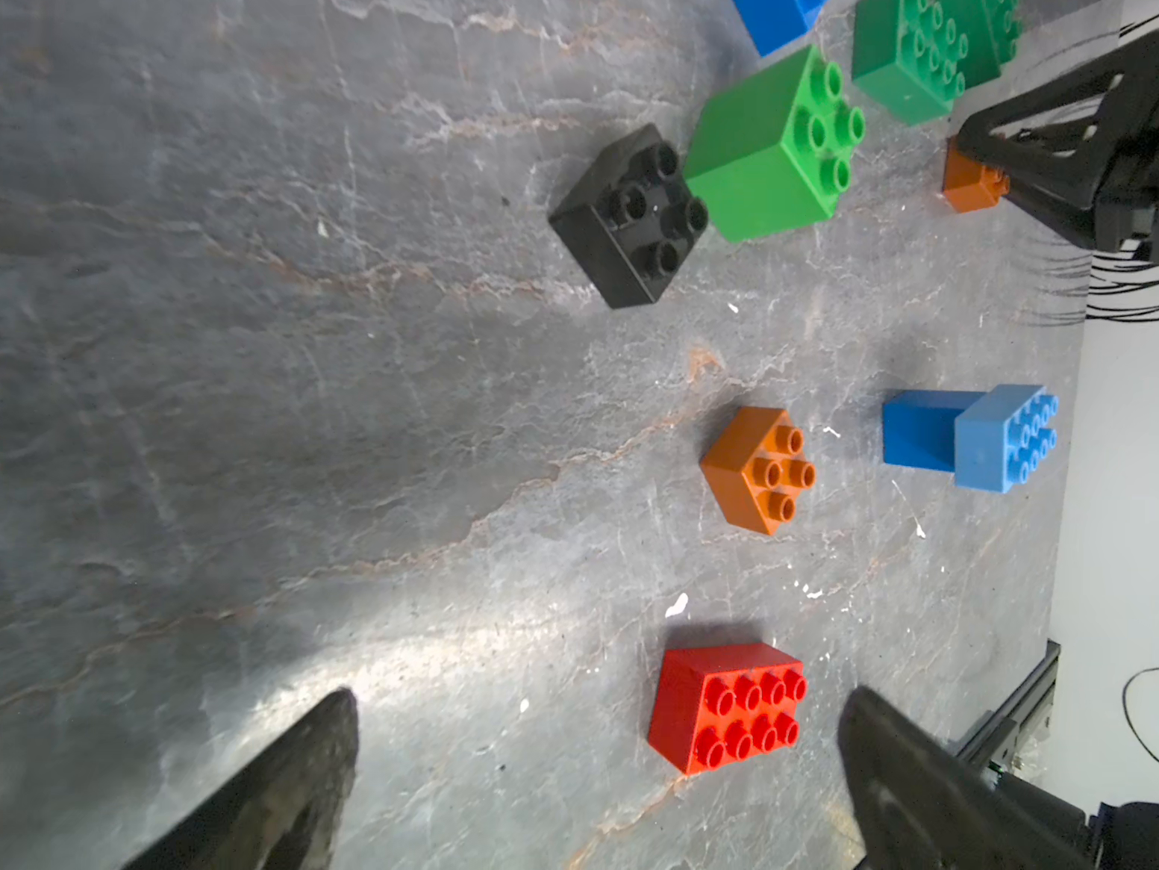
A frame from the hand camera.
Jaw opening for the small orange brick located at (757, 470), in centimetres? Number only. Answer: 3.6
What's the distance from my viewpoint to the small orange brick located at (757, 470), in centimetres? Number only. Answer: 17.0
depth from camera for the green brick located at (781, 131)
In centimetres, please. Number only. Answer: 13.6
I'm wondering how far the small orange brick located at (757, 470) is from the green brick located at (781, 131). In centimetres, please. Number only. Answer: 9.5
